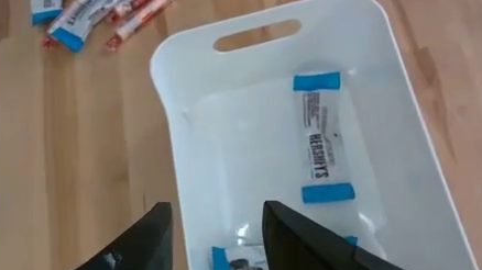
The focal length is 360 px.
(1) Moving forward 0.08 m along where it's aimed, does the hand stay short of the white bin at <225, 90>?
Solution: yes
